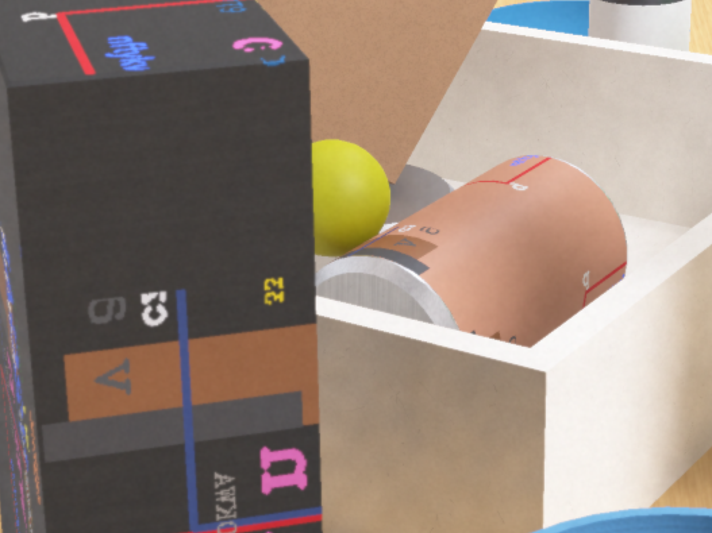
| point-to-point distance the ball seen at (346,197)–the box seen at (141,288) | 28.5 cm |
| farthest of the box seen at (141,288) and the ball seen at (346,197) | The ball |
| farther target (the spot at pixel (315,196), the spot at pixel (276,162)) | The spot at pixel (315,196) |
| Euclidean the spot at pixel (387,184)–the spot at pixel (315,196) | 2.8 cm |
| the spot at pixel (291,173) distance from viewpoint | 36.6 cm |
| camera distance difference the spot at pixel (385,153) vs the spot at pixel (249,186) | 39.9 cm |
